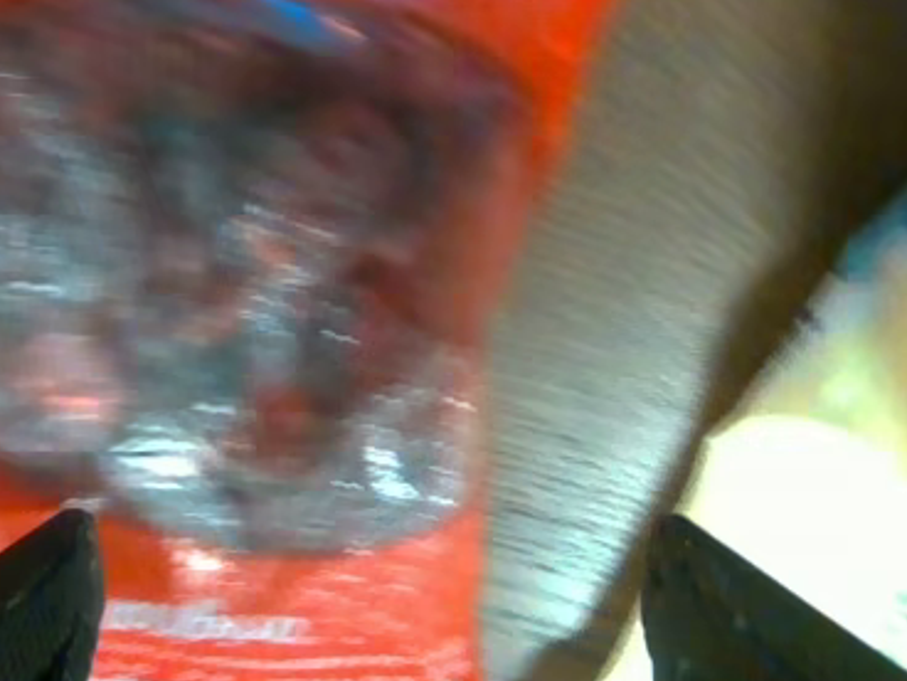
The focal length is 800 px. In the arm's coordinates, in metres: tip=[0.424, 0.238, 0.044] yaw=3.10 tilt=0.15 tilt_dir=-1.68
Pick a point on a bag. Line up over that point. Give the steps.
Bag: pixel (208, 43)
Spot straight below the gripper: (365, 383)
Error right in the image: about -0.023 m
Error up in the image: about 0.058 m
Image right, in the arm's axes = (cos(yaw), sin(yaw)) = (cos(3.10), sin(3.10)) = (-0.999, 0.042)
Image up, in the arm's axes = (-sin(yaw), cos(yaw)) = (-0.042, -0.999)
Move = error right * image right + error up * image up = -0.023 * (-0.999, 0.042) + 0.058 * (-0.042, -0.999) = (0.021, -0.059) m
Goal = tip + move = (0.424, 0.238) + (0.021, -0.059) = (0.445, 0.179) m
Distance to move = sqrt(0.021^2 + (-0.059)^2) = 0.063 m
Lined up already (within 0.02 m)? 0.063 >= 0.02, so no
